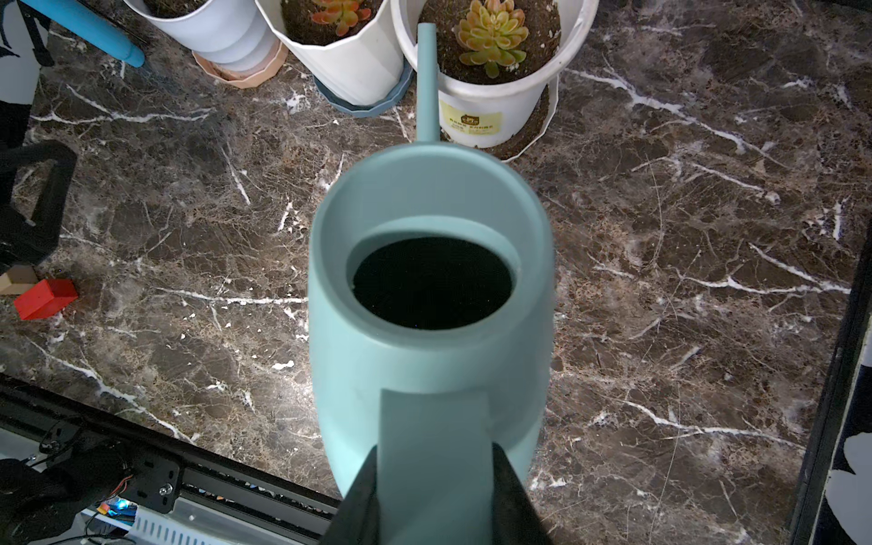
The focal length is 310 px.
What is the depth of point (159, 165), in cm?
43.0
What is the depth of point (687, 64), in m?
0.365
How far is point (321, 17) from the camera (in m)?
0.304
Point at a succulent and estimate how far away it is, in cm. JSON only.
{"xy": [492, 31], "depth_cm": 27.2}
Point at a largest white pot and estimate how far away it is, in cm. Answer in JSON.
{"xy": [483, 112], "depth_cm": 29.1}
